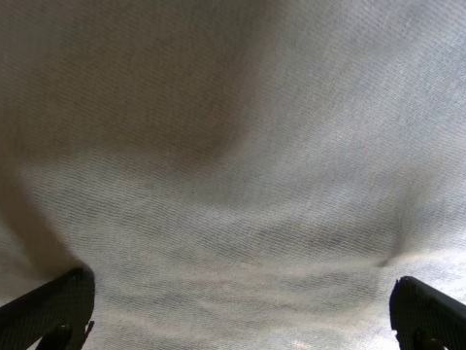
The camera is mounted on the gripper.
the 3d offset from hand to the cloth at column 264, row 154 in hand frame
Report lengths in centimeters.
0.6 centimetres right; 4.1 centimetres up; 0.6 centimetres forward
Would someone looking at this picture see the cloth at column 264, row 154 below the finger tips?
no
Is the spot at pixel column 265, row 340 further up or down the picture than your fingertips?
down
